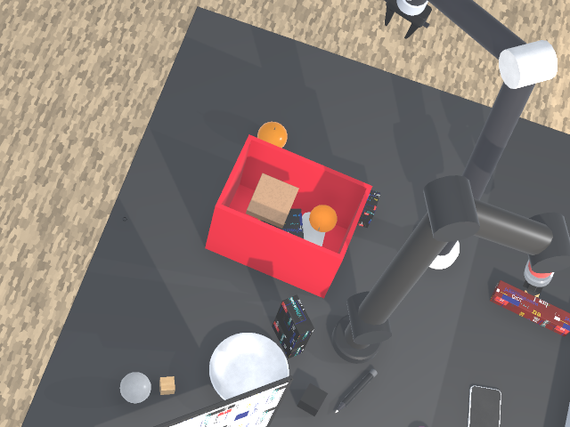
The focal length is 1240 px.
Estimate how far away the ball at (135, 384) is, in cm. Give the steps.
Actual size ≈ 6.4 cm
Edge pixels: (135, 372), (135, 402)
Size in pixels = 402 - 372 = 30 px
Depth = focal length * actual size / size in pixels = 1240 * 6.4 / 30 = 264.5 cm
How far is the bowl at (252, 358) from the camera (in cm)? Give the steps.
Actual size ≈ 16.9 cm
Edge pixels: (209, 374), (279, 348)
Size in pixels = sqrt((279 - 209)^2 + (374 - 348)^2) = 75 px
Depth = focal length * actual size / size in pixels = 1240 * 16.9 / 75 = 279.4 cm
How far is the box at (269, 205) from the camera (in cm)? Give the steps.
Actual size ≈ 9.9 cm
Edge pixels: (263, 221), (280, 180)
Size in pixels = sqrt((280 - 263)^2 + (221 - 180)^2) = 44 px
Depth = focal length * actual size / size in pixels = 1240 * 9.9 / 44 = 279.0 cm
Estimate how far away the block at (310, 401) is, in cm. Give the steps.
Actual size ≈ 5.9 cm
Edge pixels: (305, 411), (319, 388)
Size in pixels = sqrt((319 - 305)^2 + (411 - 388)^2) = 27 px
Depth = focal length * actual size / size in pixels = 1240 * 5.9 / 27 = 271.0 cm
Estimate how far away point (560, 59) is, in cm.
416.9
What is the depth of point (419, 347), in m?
2.857
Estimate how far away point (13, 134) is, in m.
3.719
